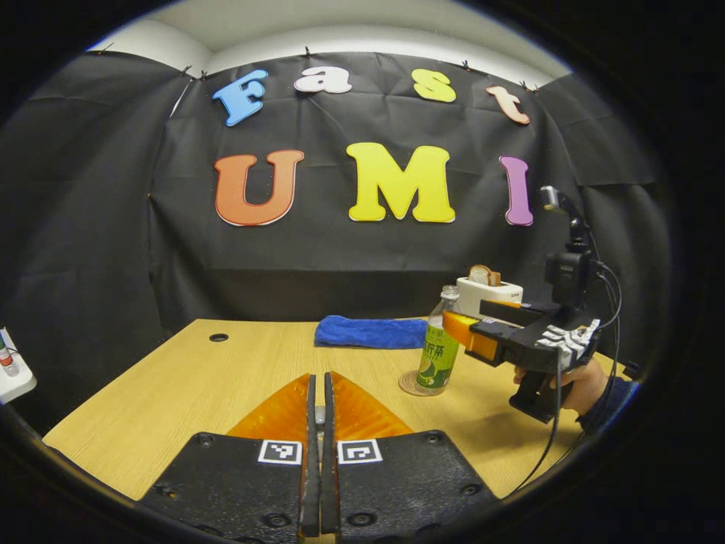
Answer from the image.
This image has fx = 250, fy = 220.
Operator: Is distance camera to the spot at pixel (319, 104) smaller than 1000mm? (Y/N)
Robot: Y
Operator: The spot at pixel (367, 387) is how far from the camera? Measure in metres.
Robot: about 0.388m
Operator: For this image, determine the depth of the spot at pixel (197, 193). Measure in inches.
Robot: about 24.8in
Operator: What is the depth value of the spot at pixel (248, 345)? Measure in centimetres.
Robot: about 51.2cm
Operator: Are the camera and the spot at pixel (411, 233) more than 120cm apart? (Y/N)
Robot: N
